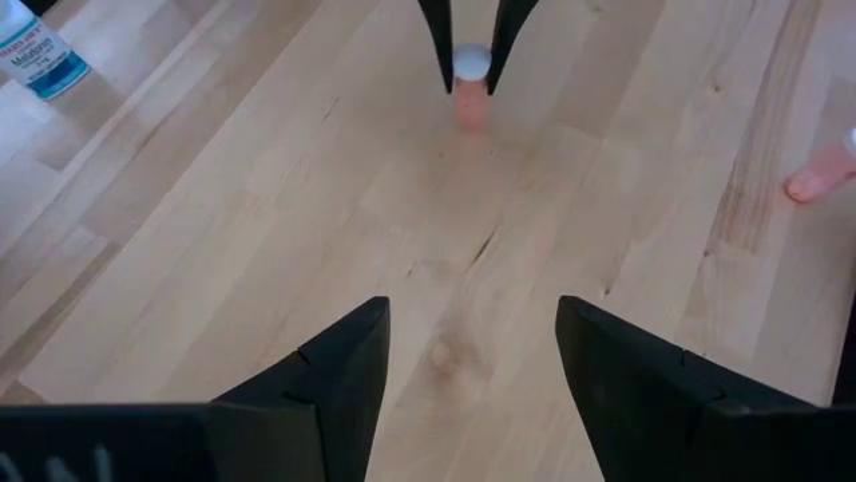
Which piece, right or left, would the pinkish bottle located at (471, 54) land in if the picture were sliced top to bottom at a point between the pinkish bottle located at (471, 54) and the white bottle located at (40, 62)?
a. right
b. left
a
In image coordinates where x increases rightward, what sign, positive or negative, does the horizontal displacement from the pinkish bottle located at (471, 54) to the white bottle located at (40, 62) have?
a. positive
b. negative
b
